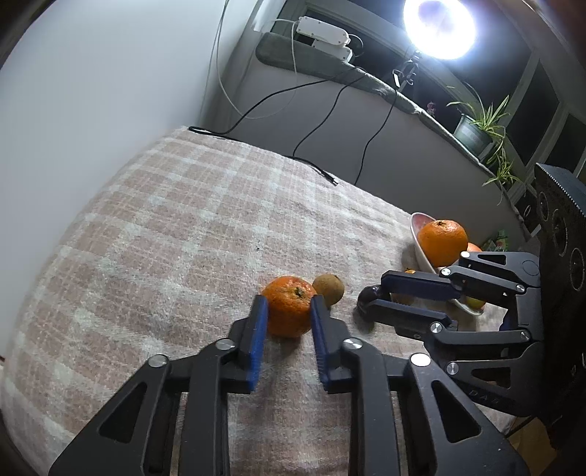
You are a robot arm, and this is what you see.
By how much does the camera's distance to the surface at (347, 272) exceed its distance to the surface at (272, 365)?
=> 3.3 inches
Which is further off, the surface at (307, 311) or the surface at (251, 188)?
=> the surface at (251, 188)
From the camera's point of view, how much farther is the surface at (445, 217) than the surface at (226, 142)?
=> 16.0 inches
Can you tell how far the surface at (199, 121) is from the camera?
=> 15.7 inches
How long would a straight line from the surface at (272, 365) to the surface at (226, 142) be?
=> 10.8 inches
